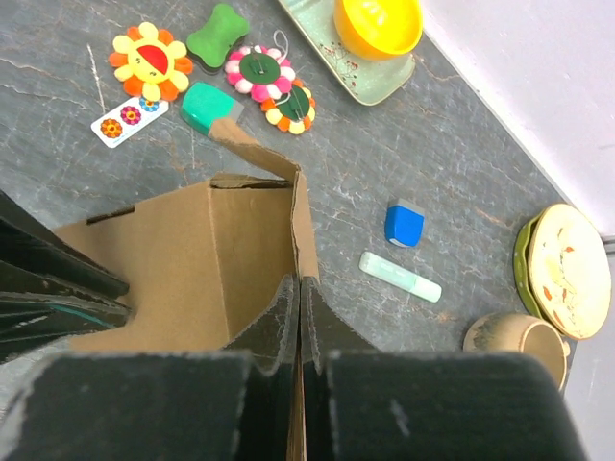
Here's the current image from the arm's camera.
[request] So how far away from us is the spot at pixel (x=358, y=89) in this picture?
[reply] 458 millimeters.
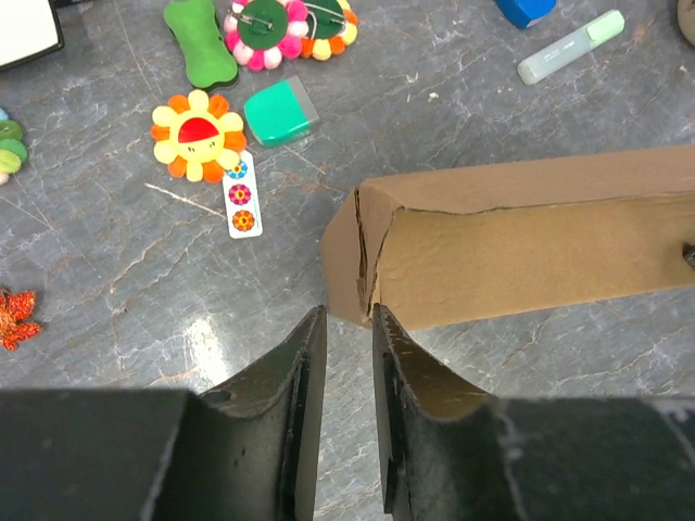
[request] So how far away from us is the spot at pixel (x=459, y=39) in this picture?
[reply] 386 millimeters.
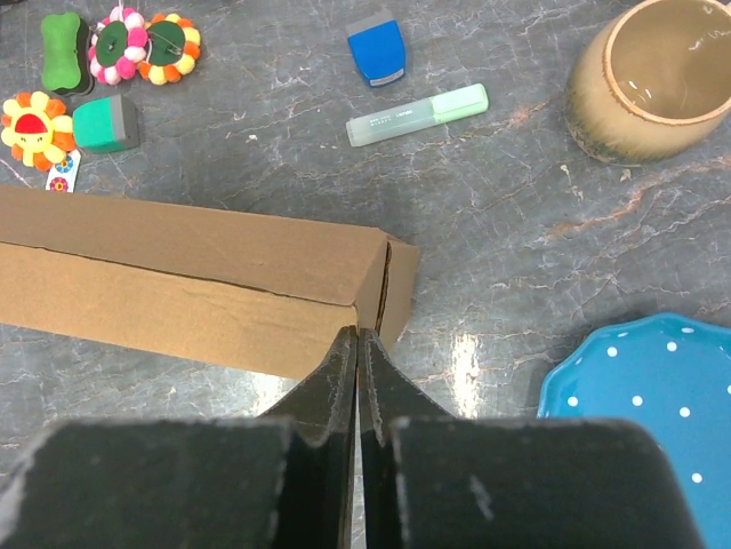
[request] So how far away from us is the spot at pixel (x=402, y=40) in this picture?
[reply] 365 millimeters.
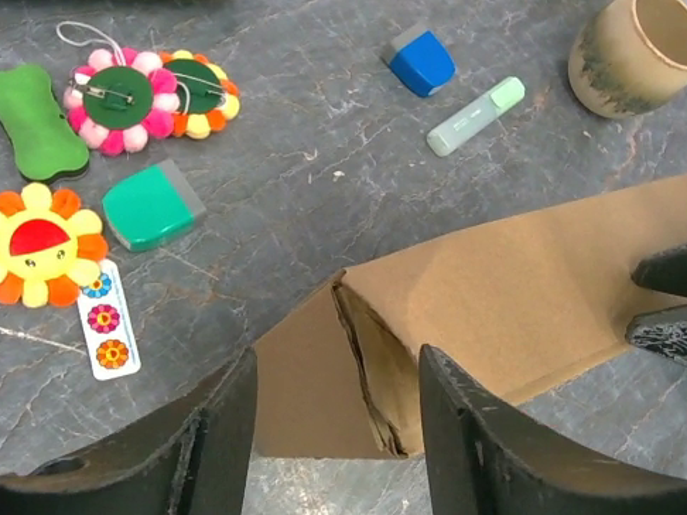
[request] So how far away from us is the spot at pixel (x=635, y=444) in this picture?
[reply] 433 millimeters.
